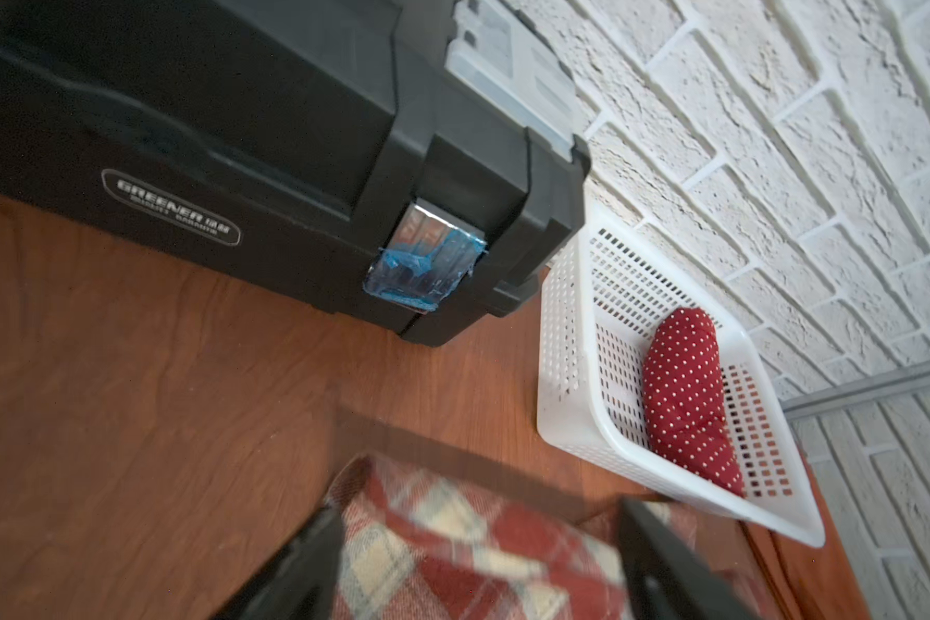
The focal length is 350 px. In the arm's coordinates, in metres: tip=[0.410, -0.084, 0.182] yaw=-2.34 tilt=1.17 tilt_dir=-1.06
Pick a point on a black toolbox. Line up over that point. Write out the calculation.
Black toolbox: pixel (260, 156)
Going straight down, the gripper lands at: (325, 546)
Error right in the image: about -0.092 m
Error up in the image: about 0.128 m
Image right, in the arm's axes = (cos(yaw), sin(yaw)) = (cos(-2.34), sin(-2.34)) = (-0.696, -0.718)
Image up, in the arm's axes = (-sin(yaw), cos(yaw)) = (0.718, -0.696)
Move = error right * image right + error up * image up = -0.092 * (-0.696, -0.718) + 0.128 * (0.718, -0.696) = (0.156, -0.023) m
Target = tip + move = (0.410, -0.084) + (0.156, -0.023) = (0.566, -0.107) m
Length of the move = sqrt(0.156^2 + (-0.023)^2) = 0.158 m
Lined up to begin with (within 0.02 m)? 0.158 >= 0.02, so no
